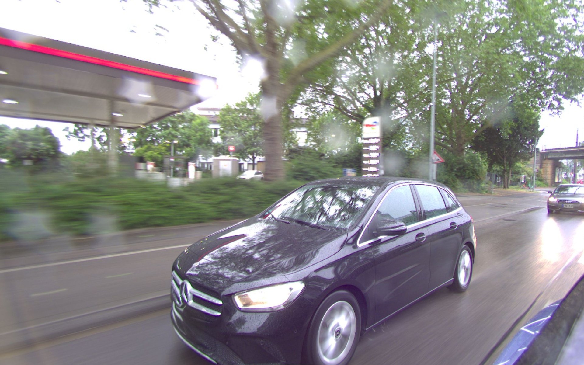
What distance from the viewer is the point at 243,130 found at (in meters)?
44.4

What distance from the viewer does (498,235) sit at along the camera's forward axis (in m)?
8.16

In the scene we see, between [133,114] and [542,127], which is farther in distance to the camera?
[542,127]

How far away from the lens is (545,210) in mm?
15088

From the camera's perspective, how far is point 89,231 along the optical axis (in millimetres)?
6403

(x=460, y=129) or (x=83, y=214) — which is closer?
(x=83, y=214)

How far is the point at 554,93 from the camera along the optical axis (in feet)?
78.2

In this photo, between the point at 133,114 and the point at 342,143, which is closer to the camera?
the point at 133,114

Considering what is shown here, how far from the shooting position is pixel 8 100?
16.9 metres

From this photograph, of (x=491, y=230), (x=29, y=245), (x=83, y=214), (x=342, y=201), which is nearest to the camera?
(x=342, y=201)

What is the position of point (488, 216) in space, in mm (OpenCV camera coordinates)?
(7529, 1354, 11347)

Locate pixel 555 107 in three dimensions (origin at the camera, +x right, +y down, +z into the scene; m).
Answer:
(24.63, -6.34, 27.82)

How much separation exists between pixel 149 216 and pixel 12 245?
246cm

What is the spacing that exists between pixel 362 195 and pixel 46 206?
20.8ft

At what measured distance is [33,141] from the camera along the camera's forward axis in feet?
101

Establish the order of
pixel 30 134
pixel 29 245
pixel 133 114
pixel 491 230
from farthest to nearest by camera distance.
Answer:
pixel 30 134 → pixel 133 114 → pixel 491 230 → pixel 29 245

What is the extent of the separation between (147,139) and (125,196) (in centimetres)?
3930

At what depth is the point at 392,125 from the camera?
28107mm

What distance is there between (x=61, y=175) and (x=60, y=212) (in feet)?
6.77

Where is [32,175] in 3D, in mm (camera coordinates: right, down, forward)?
(-6500, -76, 7672)

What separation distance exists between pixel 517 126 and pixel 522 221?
31.0 meters

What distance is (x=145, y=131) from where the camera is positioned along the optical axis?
4191 cm

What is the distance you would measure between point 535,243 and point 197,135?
130 feet
